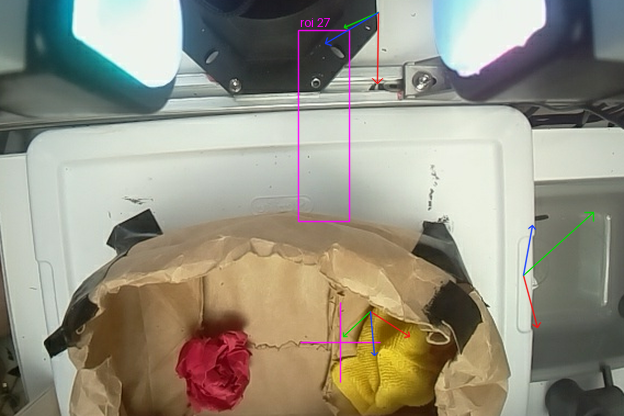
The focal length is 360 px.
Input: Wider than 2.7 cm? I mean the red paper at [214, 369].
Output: yes
